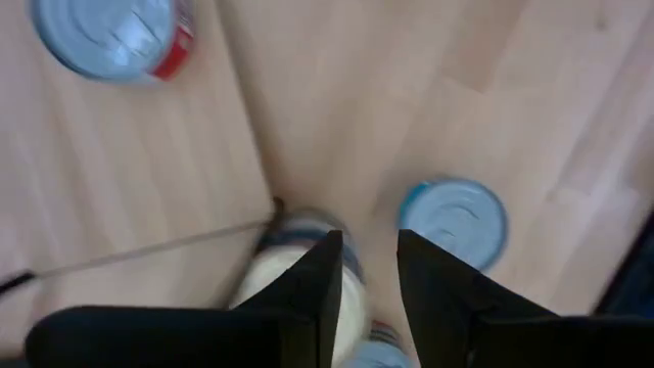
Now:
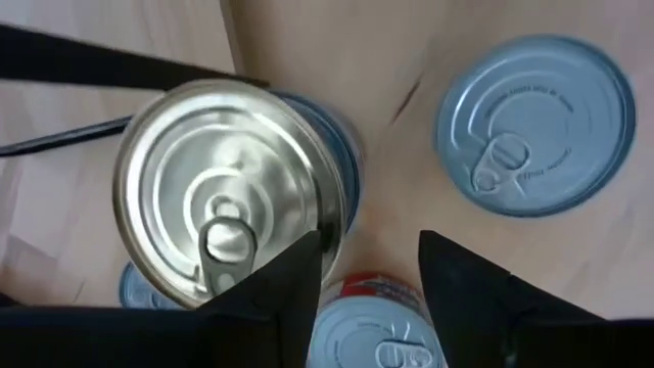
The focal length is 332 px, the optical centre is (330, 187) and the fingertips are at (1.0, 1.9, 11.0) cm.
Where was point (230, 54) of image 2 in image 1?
[265, 190]
